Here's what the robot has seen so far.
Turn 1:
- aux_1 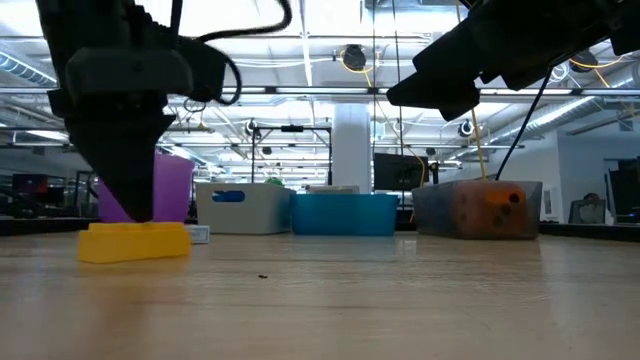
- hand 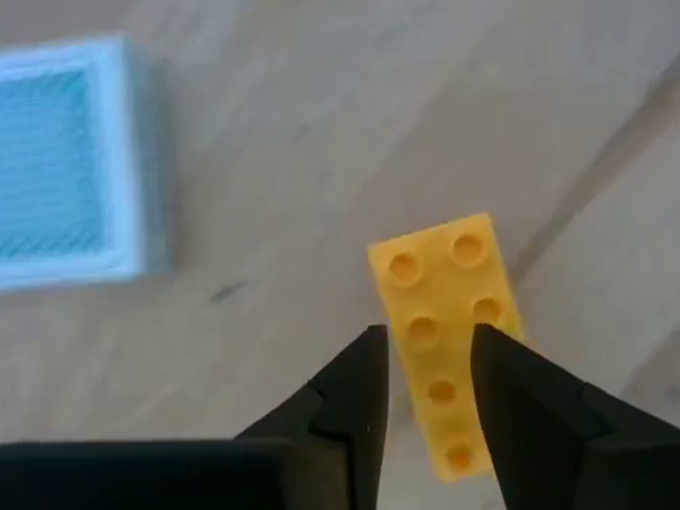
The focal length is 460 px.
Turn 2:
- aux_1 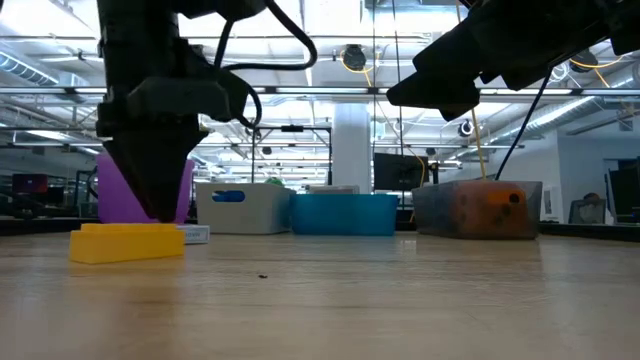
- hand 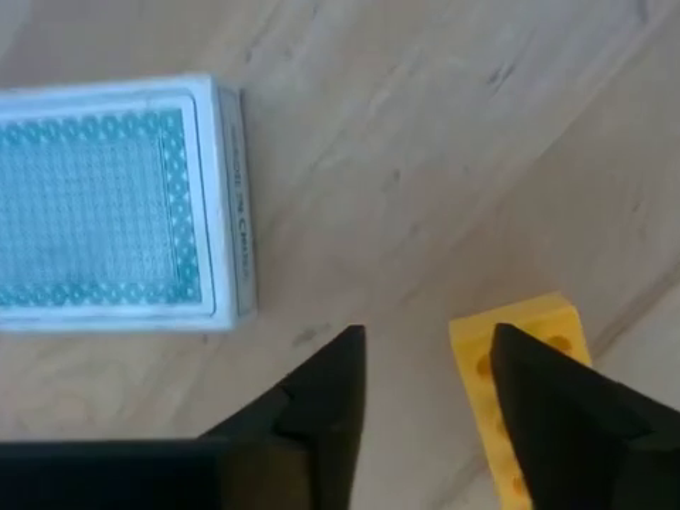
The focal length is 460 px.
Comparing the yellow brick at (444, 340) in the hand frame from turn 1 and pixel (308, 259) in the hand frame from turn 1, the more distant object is pixel (308, 259) in the hand frame from turn 1.
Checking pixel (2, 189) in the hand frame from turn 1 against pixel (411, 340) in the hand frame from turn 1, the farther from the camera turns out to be pixel (2, 189) in the hand frame from turn 1.
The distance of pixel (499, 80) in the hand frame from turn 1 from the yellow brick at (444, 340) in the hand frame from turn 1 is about 7.5 cm.
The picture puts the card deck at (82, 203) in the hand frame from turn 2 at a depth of 13.3 cm.
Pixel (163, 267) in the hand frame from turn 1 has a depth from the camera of 15.2 cm.
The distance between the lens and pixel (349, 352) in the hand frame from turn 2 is 8.9 cm.
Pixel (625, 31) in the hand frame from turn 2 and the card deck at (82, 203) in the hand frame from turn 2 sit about 15.2 cm from each other.
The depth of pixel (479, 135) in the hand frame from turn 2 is 12.4 cm.
